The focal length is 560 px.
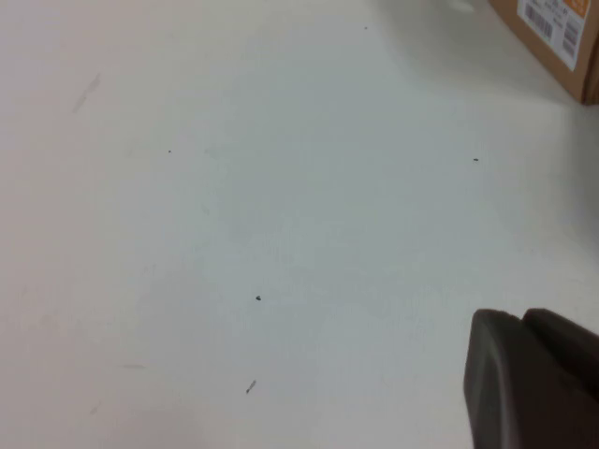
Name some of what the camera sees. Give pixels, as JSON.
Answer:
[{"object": "box", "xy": [562, 38]}]

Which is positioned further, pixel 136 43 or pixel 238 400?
pixel 136 43

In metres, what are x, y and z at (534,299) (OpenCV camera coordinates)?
(0.109, 0.031, 0.260)

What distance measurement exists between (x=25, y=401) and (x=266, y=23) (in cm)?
37.5

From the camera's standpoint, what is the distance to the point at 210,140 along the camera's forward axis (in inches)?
15.07

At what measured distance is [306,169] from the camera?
13.72 inches

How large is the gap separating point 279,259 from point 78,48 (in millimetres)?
334

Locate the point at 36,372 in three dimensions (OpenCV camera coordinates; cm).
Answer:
(-11.9, 6.5, 26.2)

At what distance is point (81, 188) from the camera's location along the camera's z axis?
0.359 m

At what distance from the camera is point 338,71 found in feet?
1.412

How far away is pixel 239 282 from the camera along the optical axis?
288mm

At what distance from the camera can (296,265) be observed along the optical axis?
0.291m

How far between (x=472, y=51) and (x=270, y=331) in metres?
0.286

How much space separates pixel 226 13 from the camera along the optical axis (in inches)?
20.80

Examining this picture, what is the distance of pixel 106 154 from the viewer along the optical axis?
1.256 feet

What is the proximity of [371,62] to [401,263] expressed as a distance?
0.210m

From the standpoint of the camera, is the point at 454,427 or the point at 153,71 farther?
the point at 153,71
